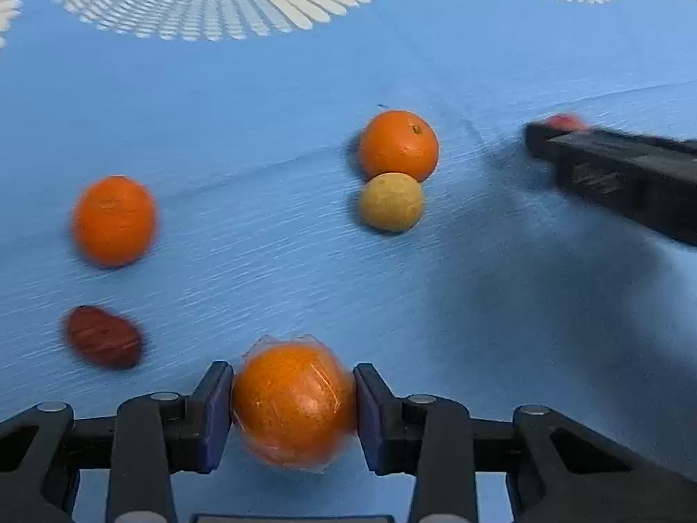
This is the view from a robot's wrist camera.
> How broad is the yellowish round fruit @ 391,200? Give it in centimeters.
About 2.9 cm.
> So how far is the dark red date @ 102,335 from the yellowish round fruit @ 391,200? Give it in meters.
About 0.128 m.
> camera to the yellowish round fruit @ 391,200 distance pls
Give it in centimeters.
About 21.5 cm.
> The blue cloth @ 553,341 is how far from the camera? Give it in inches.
About 7.7 in.
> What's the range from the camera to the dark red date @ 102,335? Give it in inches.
About 7.1 in.
